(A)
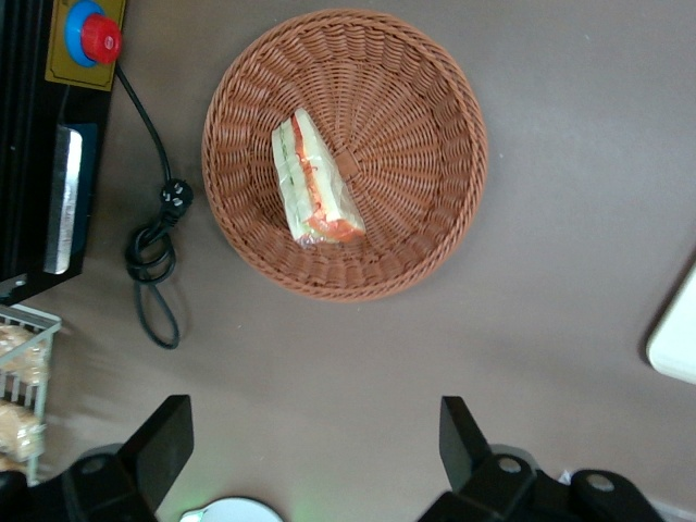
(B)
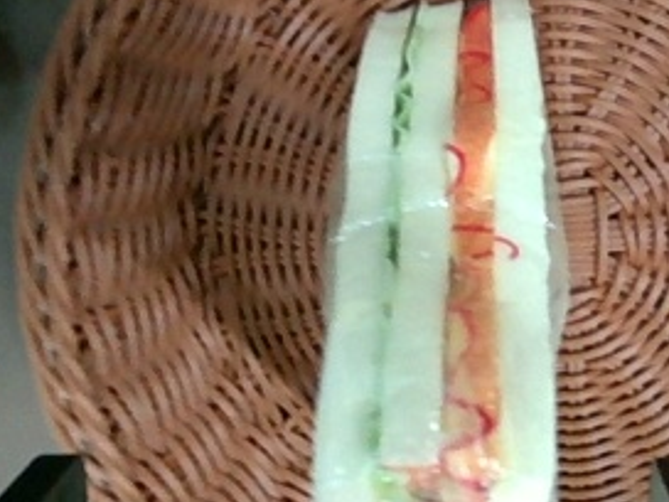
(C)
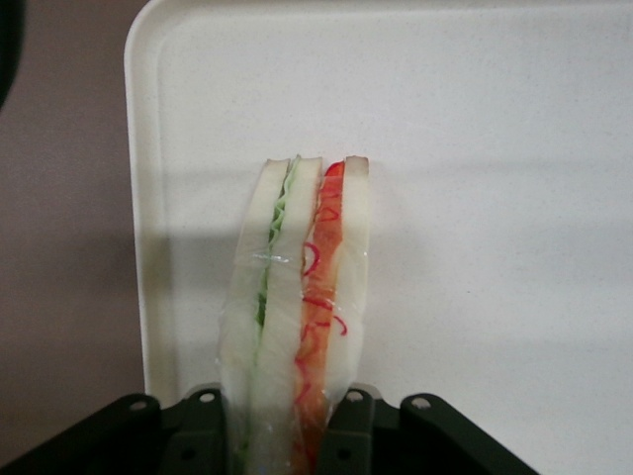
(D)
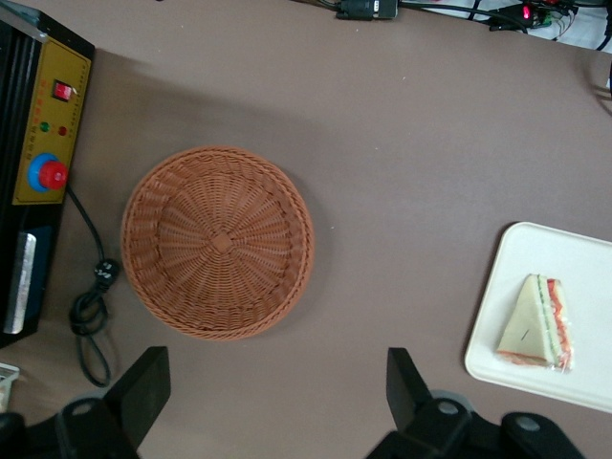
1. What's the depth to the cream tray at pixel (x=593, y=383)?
60.2 centimeters
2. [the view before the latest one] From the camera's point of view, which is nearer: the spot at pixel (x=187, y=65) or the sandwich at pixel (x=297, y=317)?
the sandwich at pixel (x=297, y=317)
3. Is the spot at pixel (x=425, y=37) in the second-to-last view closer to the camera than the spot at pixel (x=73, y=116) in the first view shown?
yes
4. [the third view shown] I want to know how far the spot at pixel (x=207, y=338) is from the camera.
20.0 centimeters
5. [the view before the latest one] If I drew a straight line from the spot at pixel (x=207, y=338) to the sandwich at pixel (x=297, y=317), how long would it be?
9.2 centimeters
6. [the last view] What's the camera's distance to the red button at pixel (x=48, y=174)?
52.6 centimeters
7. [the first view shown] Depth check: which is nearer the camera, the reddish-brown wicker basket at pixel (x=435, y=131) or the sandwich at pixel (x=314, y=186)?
the sandwich
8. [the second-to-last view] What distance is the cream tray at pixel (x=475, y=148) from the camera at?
18.5 centimeters
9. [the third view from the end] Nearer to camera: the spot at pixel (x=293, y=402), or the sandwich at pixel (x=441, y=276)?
the sandwich at pixel (x=441, y=276)
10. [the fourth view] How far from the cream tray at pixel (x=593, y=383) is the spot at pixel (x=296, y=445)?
50.0 centimeters
